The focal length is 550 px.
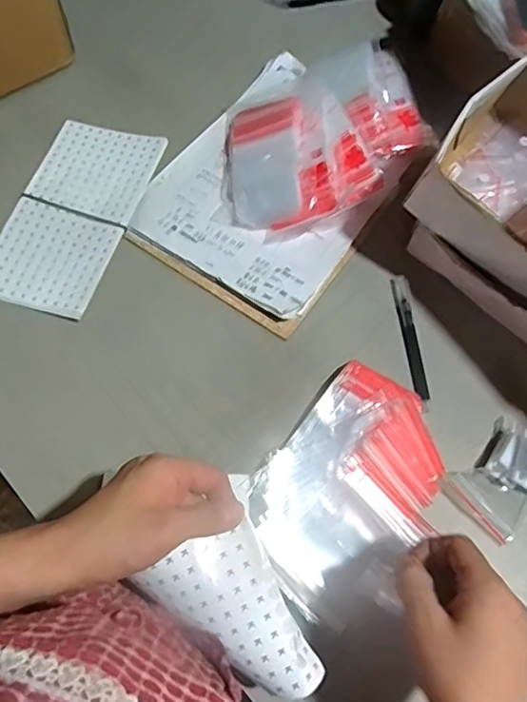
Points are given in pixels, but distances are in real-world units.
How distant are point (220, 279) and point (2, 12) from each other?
365 mm

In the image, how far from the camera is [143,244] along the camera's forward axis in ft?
1.839

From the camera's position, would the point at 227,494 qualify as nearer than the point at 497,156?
Yes

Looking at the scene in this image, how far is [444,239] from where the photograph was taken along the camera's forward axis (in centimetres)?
50.2

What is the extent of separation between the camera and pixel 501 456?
473mm

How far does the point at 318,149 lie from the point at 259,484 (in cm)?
33.4

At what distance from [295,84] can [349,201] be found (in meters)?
0.164

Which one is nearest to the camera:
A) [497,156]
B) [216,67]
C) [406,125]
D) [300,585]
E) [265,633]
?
[265,633]

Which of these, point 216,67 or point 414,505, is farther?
point 216,67

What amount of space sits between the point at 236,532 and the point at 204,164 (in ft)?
1.293

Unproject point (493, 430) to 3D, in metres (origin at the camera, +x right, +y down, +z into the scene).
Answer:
(0.207, 0.072, 0.499)

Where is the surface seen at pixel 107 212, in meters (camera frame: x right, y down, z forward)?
(-0.164, -0.146, 0.583)

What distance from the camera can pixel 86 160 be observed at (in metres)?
0.608

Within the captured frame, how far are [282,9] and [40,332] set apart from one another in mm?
508

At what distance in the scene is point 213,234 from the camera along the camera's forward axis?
1.872 ft

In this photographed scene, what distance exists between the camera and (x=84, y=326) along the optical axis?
55.3 cm

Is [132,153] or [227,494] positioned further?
[132,153]

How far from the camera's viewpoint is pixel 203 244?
56.7 centimetres

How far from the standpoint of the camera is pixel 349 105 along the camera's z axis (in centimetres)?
58.9

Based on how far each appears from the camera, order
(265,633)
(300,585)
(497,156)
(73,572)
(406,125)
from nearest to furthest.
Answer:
(73,572)
(265,633)
(300,585)
(497,156)
(406,125)

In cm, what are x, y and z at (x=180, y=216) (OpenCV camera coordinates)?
(-8.6, -14.0, 57.6)

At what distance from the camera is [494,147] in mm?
528

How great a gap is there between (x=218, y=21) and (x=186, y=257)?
0.384m
